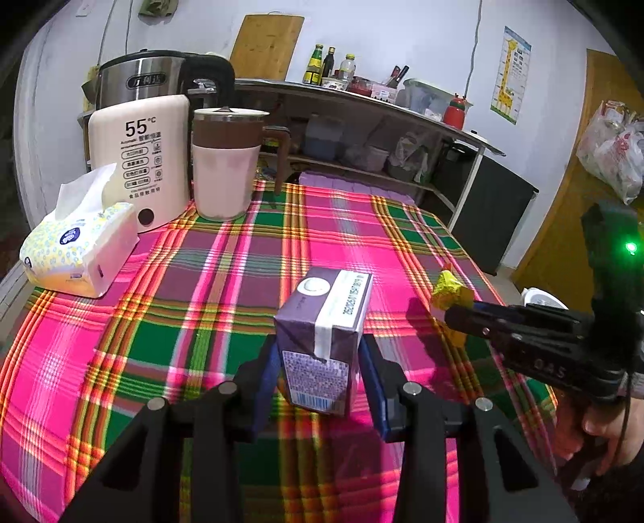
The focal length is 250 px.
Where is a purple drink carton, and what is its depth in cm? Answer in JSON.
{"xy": [318, 324], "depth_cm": 9.9}
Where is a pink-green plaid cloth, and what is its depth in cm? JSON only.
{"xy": [188, 309], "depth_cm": 17.8}
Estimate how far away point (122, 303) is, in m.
0.16
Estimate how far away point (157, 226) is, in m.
0.25
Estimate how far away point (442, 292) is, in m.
0.17
